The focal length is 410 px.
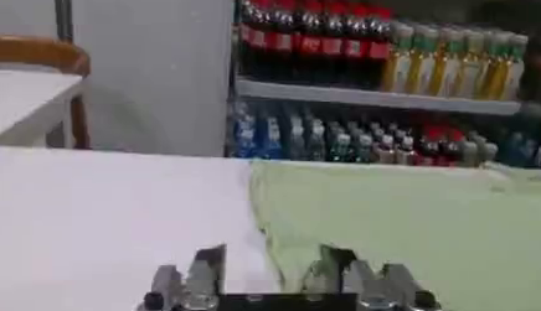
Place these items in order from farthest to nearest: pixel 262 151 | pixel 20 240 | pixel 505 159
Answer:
pixel 505 159
pixel 262 151
pixel 20 240

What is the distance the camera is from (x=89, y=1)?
1572 millimetres

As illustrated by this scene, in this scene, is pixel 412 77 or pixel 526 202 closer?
pixel 526 202

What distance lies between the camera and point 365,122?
1459 mm

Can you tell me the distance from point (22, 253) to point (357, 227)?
26.4 centimetres

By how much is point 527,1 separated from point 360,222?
1.31 metres

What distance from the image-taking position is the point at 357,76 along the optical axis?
1.25 m

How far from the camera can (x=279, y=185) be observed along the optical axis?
421 mm

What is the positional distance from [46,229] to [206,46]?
1.45 m

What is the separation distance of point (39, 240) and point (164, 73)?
1.49 meters

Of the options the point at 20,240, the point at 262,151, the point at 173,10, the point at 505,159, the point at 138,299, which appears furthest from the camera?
the point at 173,10

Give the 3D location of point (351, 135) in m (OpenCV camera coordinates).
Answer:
(0.265, -0.066, 1.362)

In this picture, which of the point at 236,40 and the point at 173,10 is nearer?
the point at 236,40

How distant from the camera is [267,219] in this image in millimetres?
356

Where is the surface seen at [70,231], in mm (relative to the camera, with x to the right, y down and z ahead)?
(-155, 59, 309)

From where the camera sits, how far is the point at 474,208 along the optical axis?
42.2 cm

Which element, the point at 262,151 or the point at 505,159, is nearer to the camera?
the point at 262,151

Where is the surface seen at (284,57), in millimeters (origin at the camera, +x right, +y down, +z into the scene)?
(40, -285, 1194)

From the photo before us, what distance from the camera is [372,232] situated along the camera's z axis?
35.7 cm

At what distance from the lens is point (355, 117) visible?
4.869ft

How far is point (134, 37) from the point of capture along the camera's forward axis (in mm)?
1634

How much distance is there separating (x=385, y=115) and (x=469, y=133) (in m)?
0.29

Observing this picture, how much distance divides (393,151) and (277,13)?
55.5cm
